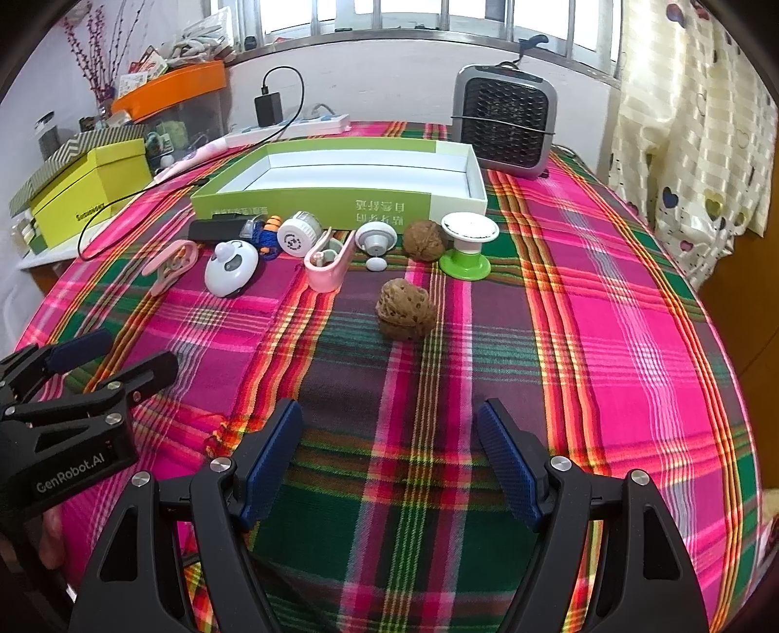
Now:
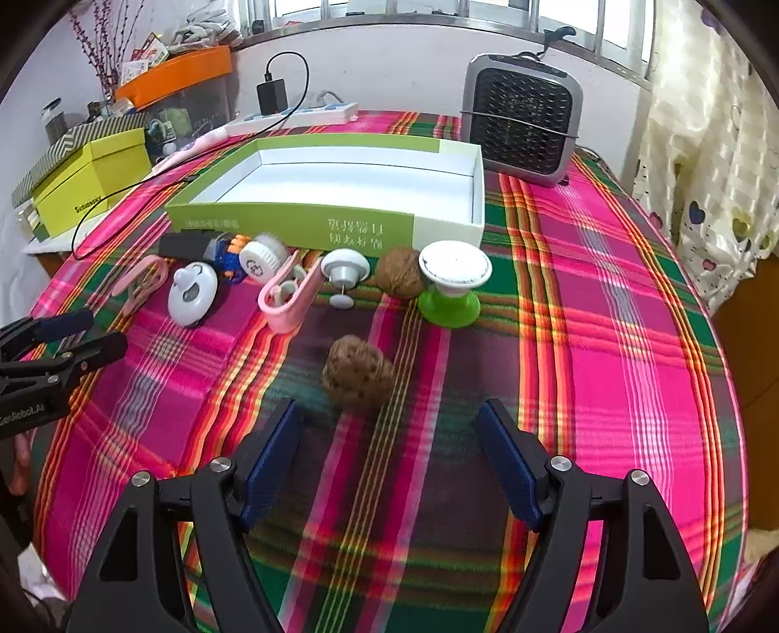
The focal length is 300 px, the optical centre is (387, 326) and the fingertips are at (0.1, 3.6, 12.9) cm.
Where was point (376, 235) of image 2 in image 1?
[398, 213]
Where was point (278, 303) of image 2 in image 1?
[322, 265]
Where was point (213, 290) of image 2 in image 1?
[254, 261]
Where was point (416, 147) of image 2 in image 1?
[414, 148]
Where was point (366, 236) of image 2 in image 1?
[389, 214]
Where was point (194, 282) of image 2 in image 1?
[236, 254]
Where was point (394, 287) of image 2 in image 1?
[421, 249]
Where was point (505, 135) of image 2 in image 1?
[491, 135]
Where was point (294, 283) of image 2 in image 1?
[333, 250]
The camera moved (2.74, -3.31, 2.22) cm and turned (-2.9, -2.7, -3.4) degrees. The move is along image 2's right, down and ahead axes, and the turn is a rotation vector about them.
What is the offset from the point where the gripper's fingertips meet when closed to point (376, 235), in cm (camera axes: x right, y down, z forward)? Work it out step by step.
Match in image 1: (398, 213)
Lens distortion: small
With the camera's turn undone = (398, 213) rotated by (2.9, 2.7, 3.4) degrees = (420, 196)
Disparity in x = 420 - 376 = 44 px
Pixels from centre = 420 - 387 = 33 px
Depth = (focal length × move right - pixels from centre × move ahead) / disparity = (300 × 2.74 - 33 × 2.22) / 44 = (822 - 73.26) / 44 = 748.74 / 44 = 17.0 cm
Right of the camera ≈ -0.7 cm
Down from the camera ≈ -5.3 cm
Offset = (right, down, depth) - fingertips = (-0.7, -5.3, 17.0) - (0.1, 3.6, 12.9) = (-0.8, -8.9, 4.1) cm
Would closing now pinch that exact spot? no
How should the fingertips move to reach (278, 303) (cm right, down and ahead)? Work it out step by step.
Match in image 1: (322, 265)
Lens distortion: small
With the camera's turn undone = (322, 265) rotated by (2.9, 2.7, 3.4) degrees = (340, 246)
Disparity in x = 340 - 278 = 62 px
Pixels from centre = 340 - 387 = -47 px
Depth = (focal length × move right - pixels from centre × move ahead) / disparity = (300 × 2.74 - (-47) × 2.22) / 62 = (822 - (-104.34)) / 62 = 926.34 / 62 = 14.9 cm
Right of the camera ≈ -5.7 cm
Down from the camera ≈ -1.2 cm
Offset = (right, down, depth) - fingertips = (-5.7, -1.2, 14.9) - (0.1, 3.6, 12.9) = (-5.8, -4.8, 2.0) cm
Would closing now pinch that exact spot? no
